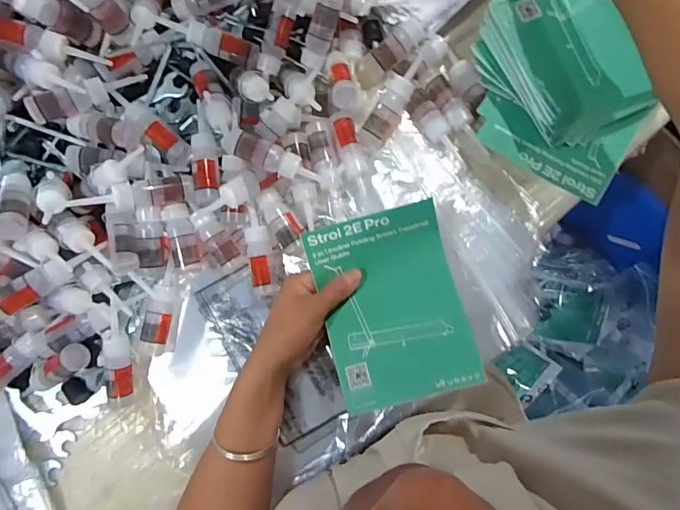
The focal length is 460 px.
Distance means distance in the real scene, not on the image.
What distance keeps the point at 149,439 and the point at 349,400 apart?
216 millimetres

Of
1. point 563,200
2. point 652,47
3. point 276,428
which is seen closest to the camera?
point 652,47

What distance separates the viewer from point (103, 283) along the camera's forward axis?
1.508ft

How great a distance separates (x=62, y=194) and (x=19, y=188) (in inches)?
2.30

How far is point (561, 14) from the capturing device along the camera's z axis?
0.419m

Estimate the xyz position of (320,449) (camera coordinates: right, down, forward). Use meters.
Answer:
(-0.020, 0.199, 0.474)

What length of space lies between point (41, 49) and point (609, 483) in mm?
545

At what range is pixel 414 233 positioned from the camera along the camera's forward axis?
1.406ft

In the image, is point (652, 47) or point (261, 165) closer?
point (652, 47)

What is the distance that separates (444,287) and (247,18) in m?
0.357

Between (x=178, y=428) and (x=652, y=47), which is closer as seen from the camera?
(x=652, y=47)

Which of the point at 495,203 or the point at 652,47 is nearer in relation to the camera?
the point at 652,47

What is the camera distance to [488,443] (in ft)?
1.008

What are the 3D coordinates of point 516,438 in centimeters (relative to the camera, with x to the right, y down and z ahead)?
(11.0, 11.4, 28.7)

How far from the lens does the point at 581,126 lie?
1.356 ft

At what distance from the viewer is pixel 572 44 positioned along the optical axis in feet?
1.372

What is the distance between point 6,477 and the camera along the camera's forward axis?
470 mm

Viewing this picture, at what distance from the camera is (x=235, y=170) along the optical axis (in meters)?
0.465

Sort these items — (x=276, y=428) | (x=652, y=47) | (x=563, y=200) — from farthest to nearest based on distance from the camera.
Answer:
1. (x=563, y=200)
2. (x=276, y=428)
3. (x=652, y=47)

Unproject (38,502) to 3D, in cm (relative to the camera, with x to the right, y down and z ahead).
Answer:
(-30.4, 25.0, 46.9)

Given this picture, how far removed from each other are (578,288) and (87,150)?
3.010 ft

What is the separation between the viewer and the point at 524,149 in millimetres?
440

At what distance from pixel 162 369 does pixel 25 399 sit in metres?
0.149
